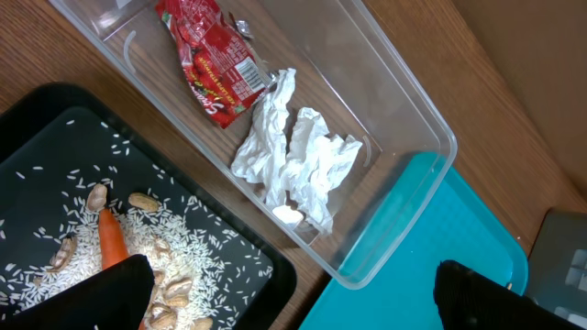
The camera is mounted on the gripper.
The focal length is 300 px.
**Question:** At what distance from the camera does pixel (315,72) appear (cm)?
**Answer:** 34.9 centimetres

**Question:** Is the distance from the camera to pixel (156,257) greater than the distance to pixel (571,227)?
**Answer:** No

**Question:** Let me know whether pixel (125,121) is farther from the camera than 60 centimetres.
**Answer:** No

**Question:** Can you tell if pixel (32,295) is more than 10 centimetres away from the camera?
**Answer:** Yes

**Question:** I need to know: is pixel (216,252) over 20 centimetres from the camera?
**Answer:** Yes

**Question:** What depth would a depth sensor at the camera report for pixel (207,269) (cm)?
**Answer:** 29.3 centimetres

**Question:** Can you estimate how far pixel (216,252) is from pixel (125,121) (cm)?
**Answer:** 15.1 centimetres

